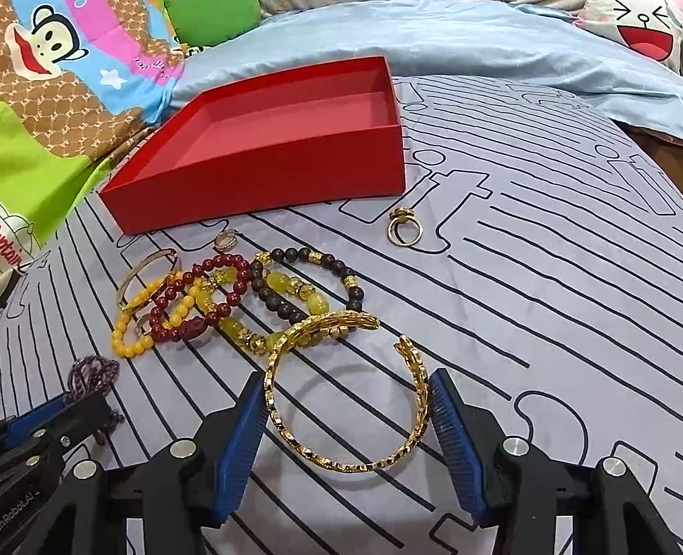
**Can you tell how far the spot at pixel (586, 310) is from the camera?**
Estimated at 14.8 centimeters.

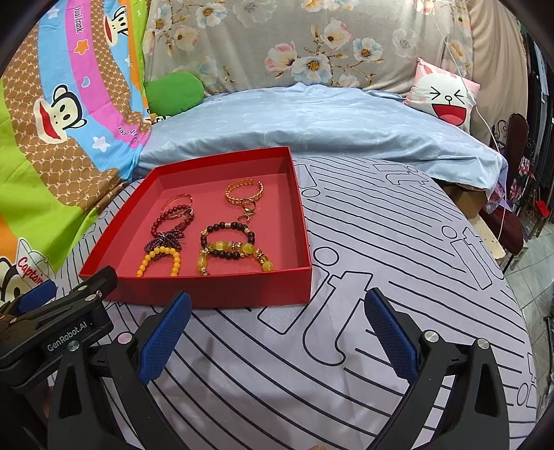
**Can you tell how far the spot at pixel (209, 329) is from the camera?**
Estimated at 16.3 centimeters.

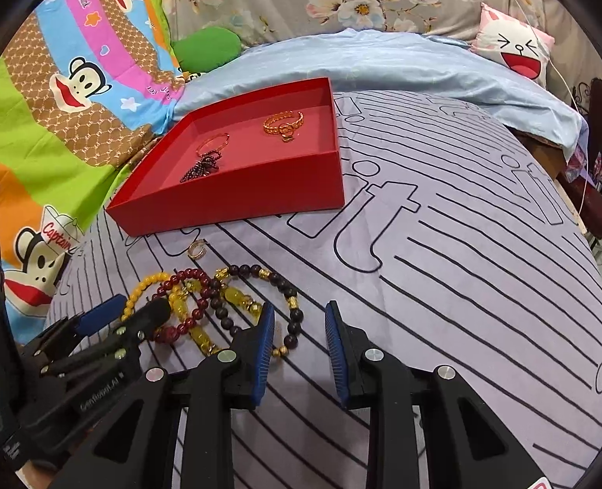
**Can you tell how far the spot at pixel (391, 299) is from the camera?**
Estimated at 13.2 centimeters.

